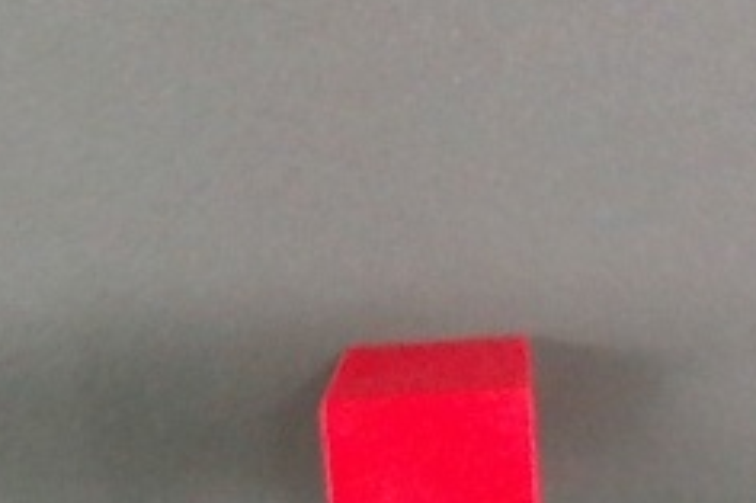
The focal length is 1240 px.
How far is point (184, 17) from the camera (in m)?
0.227
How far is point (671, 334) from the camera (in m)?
0.237
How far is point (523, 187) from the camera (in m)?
0.233
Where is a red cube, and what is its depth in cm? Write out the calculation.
Location: (424, 421)
Opposite edges: (327, 475), (535, 461)
Span in the image = sqrt((535 - 327)**2 + (475 - 461)**2) = 208 px
True span ~ 3.2 cm
Distance from the camera = focal length * true span / span in the image = 1240 * 3.2 / 208 = 19.1 cm
